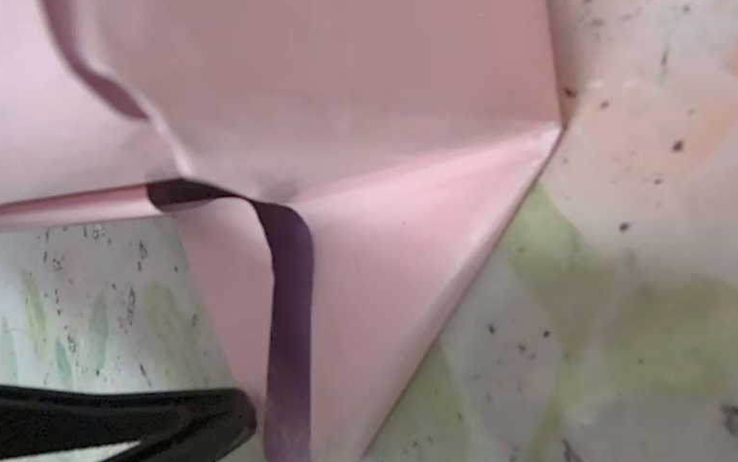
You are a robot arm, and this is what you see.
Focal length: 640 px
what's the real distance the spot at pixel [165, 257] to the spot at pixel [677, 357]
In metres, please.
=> Best guess: 0.165m.
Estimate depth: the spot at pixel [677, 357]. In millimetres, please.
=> It's roughly 94mm from the lens.
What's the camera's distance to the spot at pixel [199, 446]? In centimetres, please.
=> Maybe 14.1cm.
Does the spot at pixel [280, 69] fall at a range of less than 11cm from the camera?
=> Yes
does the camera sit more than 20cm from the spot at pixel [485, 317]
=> No
